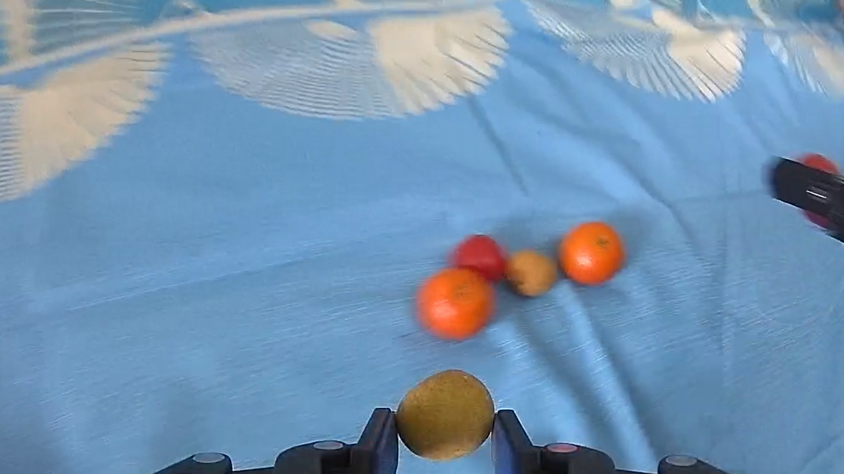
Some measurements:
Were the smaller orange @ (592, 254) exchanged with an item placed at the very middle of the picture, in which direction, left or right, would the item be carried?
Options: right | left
right

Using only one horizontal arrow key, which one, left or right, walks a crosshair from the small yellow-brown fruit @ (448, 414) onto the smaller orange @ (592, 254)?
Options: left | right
right

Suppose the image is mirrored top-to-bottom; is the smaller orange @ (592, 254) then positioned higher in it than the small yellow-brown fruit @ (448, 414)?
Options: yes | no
no

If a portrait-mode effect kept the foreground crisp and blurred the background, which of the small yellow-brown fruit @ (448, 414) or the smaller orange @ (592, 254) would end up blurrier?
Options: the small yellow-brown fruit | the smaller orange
the smaller orange

